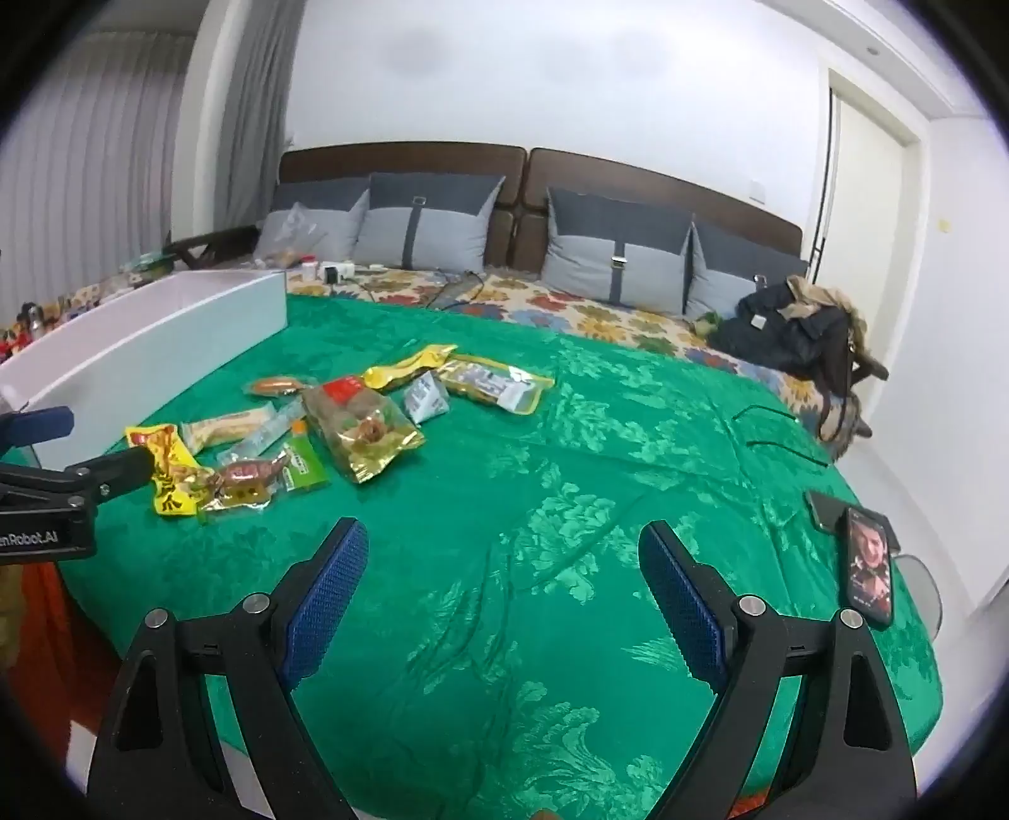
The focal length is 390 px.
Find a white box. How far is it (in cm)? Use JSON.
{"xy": [187, 328], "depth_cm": 36.3}
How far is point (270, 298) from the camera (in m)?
0.521
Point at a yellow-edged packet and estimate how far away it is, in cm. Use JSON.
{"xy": [485, 380], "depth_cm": 44.8}
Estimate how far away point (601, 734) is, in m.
0.154
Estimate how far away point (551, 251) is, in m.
1.356
